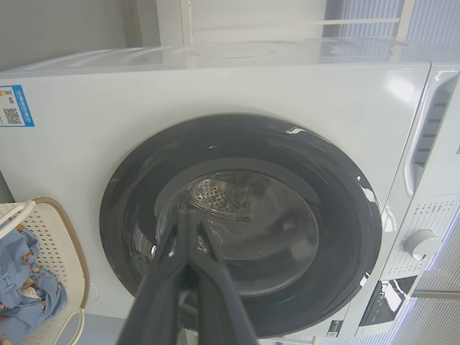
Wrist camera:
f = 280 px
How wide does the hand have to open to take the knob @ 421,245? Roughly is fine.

about 5 centimeters

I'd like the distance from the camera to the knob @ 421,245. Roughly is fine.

about 46 centimeters

